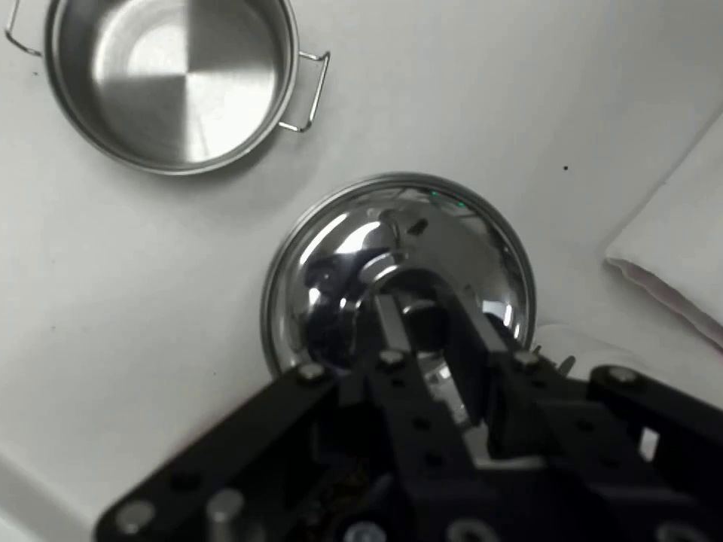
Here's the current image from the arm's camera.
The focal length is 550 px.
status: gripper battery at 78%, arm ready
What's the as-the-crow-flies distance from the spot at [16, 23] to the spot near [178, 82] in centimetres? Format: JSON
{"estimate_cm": 7.8}
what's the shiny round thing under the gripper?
a metal lid
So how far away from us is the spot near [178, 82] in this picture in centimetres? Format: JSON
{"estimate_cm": 25.1}
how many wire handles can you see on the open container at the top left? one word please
two
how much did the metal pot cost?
can't tell from the photo
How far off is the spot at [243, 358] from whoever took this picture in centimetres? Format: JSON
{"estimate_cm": 26.8}
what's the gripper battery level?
78%
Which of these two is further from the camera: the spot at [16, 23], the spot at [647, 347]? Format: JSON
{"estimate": "spot at [647, 347]"}
